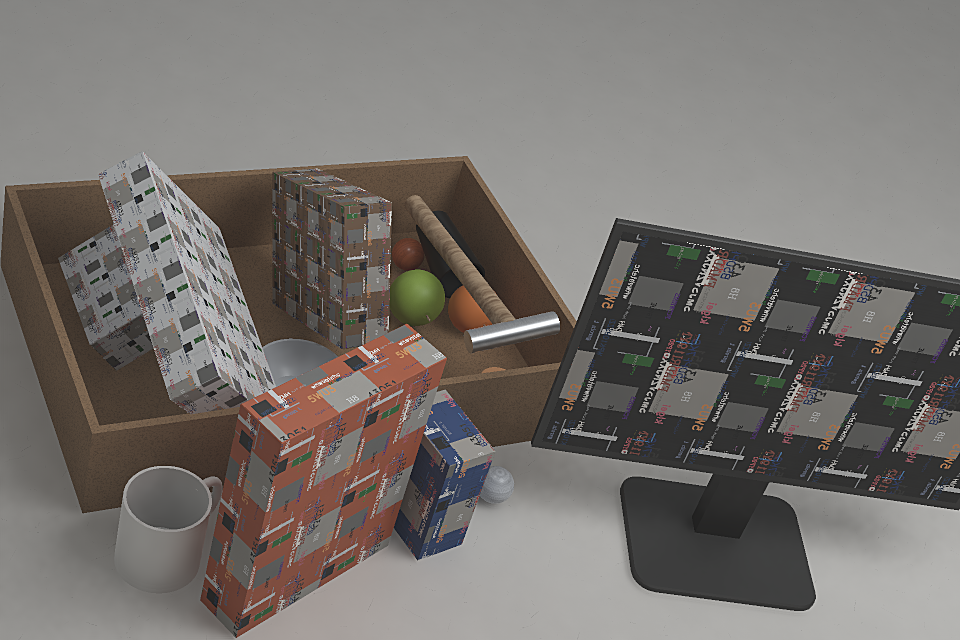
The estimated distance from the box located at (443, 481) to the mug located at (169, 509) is 28 centimeters.
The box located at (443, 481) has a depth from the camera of 162 centimeters.
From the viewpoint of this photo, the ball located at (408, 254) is 203 centimeters away.
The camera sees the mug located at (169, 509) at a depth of 162 centimeters.
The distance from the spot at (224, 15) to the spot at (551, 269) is 69 centimeters.
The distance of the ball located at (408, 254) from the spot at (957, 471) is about 73 centimeters.
